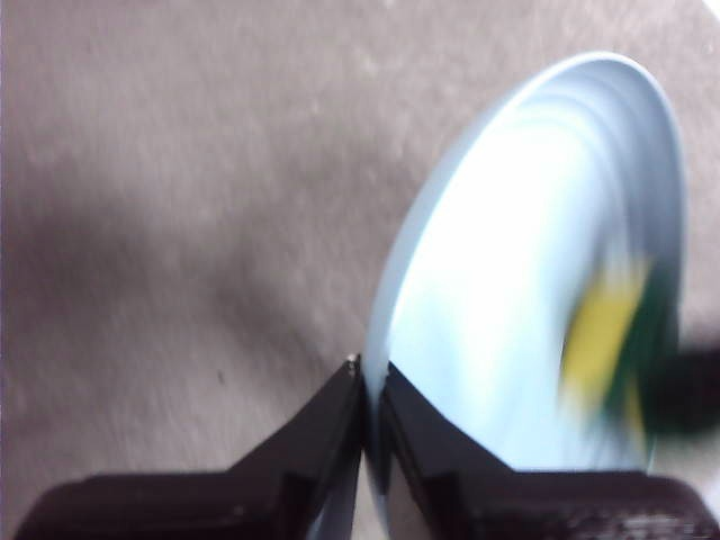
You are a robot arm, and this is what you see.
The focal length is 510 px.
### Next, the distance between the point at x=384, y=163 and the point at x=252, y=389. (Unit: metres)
0.204 m

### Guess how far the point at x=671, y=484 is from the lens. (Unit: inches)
2.2 in

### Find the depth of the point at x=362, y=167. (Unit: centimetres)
39.4 cm

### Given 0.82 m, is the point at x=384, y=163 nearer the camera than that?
Yes

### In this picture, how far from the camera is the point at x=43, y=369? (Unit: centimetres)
26.1 cm

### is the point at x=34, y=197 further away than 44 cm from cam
No

